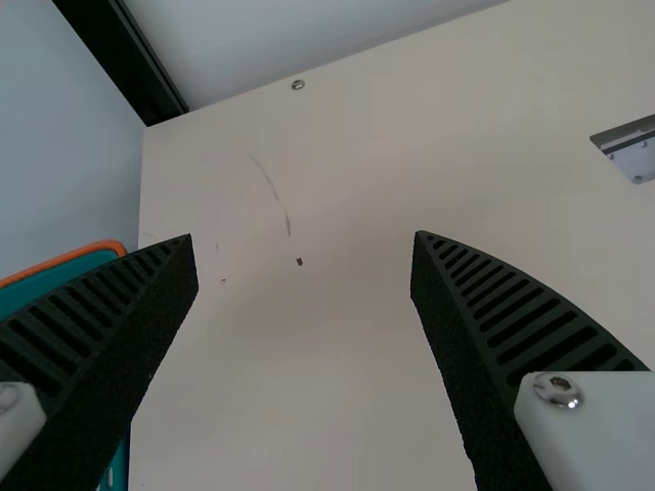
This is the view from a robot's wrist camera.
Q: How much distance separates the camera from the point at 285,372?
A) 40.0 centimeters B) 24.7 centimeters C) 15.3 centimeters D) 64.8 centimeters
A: B
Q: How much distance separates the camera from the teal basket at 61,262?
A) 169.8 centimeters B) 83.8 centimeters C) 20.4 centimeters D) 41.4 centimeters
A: D
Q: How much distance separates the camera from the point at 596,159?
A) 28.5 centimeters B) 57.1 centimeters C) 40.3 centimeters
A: A
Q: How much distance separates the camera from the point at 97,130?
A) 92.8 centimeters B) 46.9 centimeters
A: B
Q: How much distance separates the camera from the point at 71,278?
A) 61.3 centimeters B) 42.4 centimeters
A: B
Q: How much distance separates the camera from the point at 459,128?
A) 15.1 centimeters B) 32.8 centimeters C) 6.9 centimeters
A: B
